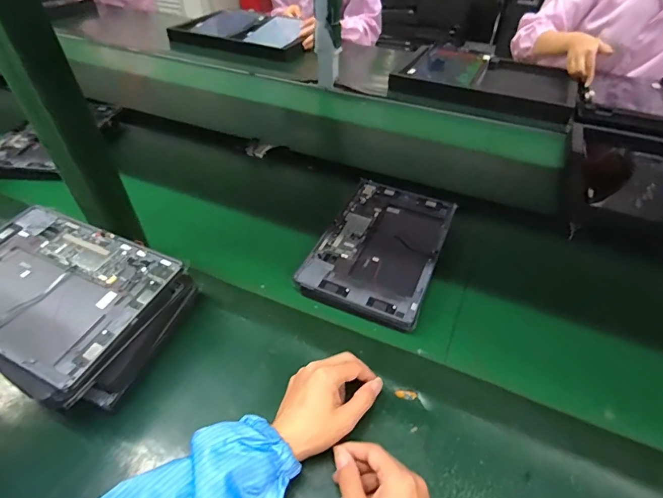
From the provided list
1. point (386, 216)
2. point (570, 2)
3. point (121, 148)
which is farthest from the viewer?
point (570, 2)

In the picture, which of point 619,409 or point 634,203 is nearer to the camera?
point 619,409

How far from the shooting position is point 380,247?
0.56 meters

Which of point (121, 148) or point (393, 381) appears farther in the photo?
point (121, 148)

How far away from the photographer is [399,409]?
0.42 metres

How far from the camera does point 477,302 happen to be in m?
0.53

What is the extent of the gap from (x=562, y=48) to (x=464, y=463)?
1.07 meters

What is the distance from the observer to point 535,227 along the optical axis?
0.65 meters

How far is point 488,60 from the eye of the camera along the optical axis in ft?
3.43

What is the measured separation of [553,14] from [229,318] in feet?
3.91

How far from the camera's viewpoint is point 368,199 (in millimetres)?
642

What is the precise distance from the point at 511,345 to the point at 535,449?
0.388 feet

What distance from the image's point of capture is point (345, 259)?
548mm

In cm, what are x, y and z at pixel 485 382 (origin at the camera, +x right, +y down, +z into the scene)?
(17.4, 15.1, 43.9)

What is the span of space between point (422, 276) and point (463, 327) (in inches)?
3.24

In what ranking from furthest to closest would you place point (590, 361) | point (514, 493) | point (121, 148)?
1. point (121, 148)
2. point (590, 361)
3. point (514, 493)

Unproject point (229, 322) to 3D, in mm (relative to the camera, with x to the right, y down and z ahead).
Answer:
(-127, 92, 484)

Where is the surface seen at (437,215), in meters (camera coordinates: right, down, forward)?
(0.169, -0.053, 0.620)

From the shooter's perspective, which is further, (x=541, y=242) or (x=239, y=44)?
(x=239, y=44)

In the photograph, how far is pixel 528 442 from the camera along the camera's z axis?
0.40 meters

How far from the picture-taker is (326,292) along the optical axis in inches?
19.87

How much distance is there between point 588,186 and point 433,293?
372mm

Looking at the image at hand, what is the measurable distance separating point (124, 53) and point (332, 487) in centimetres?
131.1
